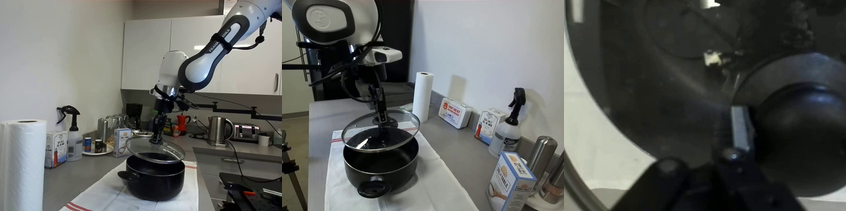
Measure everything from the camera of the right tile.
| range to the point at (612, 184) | 48.3 centimetres. |
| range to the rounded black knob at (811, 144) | 15.0 centimetres. |
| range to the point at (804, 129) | 14.9 centimetres. |
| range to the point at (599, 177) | 47.9 centimetres. |
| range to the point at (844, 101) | 15.2 centimetres. |
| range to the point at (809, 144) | 15.0 centimetres. |
